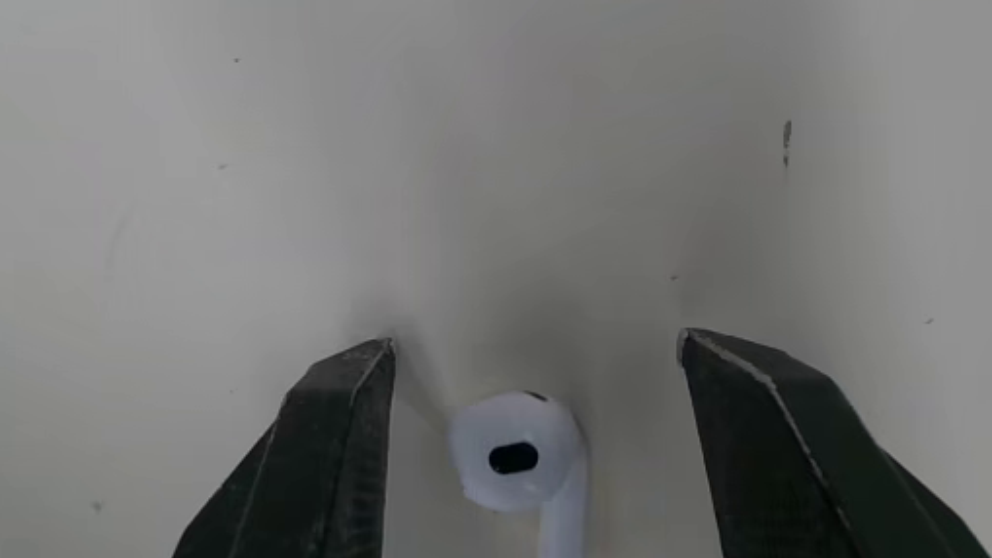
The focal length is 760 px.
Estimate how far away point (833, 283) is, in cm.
10.7
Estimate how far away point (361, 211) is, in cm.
10.2
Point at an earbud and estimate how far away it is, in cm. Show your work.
Position in the image: (517, 445)
Edges: (481, 505), (588, 469)
Span in pixels = sqrt((588 - 481)^2 + (505 - 469)^2) = 113 px
True span: about 1.6 cm
Distance = focal length * true span / span in pixels = 760 * 1.6 / 113 = 10.8 cm
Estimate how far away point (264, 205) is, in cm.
10.1
